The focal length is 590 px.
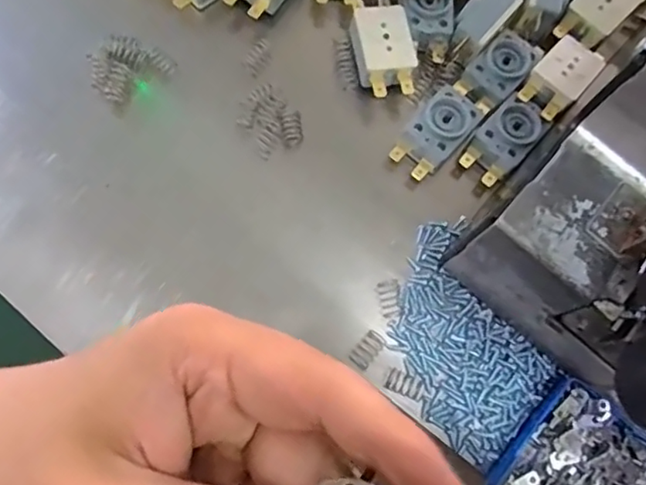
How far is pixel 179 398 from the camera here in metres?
0.15

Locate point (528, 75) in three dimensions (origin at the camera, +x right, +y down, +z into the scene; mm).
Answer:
(106, -86, 305)

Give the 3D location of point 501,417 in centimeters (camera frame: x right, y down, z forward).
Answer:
(8.1, 8.0, 27.1)

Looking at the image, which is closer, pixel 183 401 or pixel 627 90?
pixel 183 401

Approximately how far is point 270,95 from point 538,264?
0.16 meters

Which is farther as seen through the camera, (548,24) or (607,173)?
(548,24)

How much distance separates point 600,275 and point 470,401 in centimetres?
9.1

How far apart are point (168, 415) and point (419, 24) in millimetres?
245

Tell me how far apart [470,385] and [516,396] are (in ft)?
0.07

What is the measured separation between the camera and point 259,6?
307mm

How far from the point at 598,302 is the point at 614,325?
0.01 metres

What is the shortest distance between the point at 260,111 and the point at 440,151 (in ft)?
0.31

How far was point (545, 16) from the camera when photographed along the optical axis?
0.31m

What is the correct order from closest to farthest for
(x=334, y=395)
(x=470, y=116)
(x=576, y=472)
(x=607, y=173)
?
1. (x=334, y=395)
2. (x=607, y=173)
3. (x=576, y=472)
4. (x=470, y=116)

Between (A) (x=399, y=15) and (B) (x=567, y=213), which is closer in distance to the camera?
(B) (x=567, y=213)

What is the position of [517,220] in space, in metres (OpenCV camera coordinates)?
(0.071, -0.008, 0.217)

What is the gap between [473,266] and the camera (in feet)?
0.85

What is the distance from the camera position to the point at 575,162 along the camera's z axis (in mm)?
224

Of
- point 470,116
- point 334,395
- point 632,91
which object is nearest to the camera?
point 334,395

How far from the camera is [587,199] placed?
220 mm

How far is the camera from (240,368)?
5.72 inches

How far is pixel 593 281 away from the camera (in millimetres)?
212

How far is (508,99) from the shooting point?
30.2 cm
